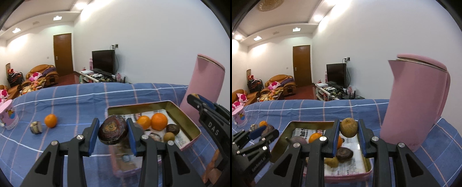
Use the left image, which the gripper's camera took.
Estimate how far from the lens the checked blue tablecloth at 80,103 is.
Answer: About 251 mm.
the camera and point 131,76 less than 3000 mm apart?
Answer: Yes.
As seen in the photo, which lies farther from the camera: the open tin box at 185,116 or the small brown fruit at 169,136?
Answer: The open tin box.
Which of these is closer to the viewer: point 122,61 or the large dark brown fruit at 113,131?
Answer: The large dark brown fruit at 113,131.
What depth does the camera see point 75,80 at?
Answer: About 3078 mm.
